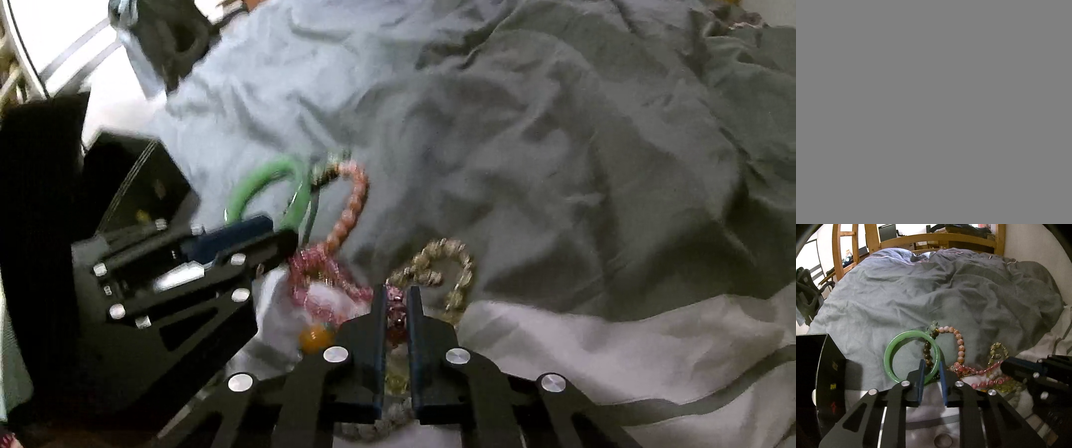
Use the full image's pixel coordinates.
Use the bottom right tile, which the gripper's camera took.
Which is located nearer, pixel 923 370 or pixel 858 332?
pixel 923 370

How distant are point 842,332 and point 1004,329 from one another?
28.1cm

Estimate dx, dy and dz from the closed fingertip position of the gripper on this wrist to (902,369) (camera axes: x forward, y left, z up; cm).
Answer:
(-0.7, 3.7, -0.3)

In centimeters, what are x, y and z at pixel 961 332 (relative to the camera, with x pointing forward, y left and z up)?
(14.8, -4.0, 0.9)

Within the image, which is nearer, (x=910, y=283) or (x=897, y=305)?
(x=897, y=305)

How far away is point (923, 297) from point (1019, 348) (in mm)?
178

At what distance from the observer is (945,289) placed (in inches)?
7.16

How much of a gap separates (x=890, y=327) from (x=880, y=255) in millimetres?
434

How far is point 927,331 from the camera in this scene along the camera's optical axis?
6.14 inches

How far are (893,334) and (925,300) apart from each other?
7.7 cm

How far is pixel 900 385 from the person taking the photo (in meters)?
0.075

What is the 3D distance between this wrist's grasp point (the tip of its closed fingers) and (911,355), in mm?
31

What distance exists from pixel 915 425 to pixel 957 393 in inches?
2.50

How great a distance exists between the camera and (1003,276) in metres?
0.253

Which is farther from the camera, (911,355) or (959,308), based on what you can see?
(959,308)

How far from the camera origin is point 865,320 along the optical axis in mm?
155

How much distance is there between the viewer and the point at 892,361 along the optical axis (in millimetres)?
128

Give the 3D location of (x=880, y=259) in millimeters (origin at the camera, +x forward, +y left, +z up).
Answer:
(308, 220, 329)

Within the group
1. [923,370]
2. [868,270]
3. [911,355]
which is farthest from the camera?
[868,270]

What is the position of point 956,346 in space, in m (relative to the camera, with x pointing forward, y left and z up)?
(0.139, -0.032, -0.010)

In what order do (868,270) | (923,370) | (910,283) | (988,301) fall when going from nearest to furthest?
(923,370)
(988,301)
(910,283)
(868,270)

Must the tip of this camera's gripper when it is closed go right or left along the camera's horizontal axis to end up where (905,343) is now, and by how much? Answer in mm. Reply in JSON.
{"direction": "left", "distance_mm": 37}

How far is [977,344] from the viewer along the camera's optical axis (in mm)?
136

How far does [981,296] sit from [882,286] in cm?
23.8

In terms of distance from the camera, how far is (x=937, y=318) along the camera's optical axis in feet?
0.545

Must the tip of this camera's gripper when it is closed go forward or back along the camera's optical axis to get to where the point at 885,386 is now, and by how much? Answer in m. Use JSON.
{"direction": "back", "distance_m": 0.022}

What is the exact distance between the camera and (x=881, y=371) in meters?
0.120
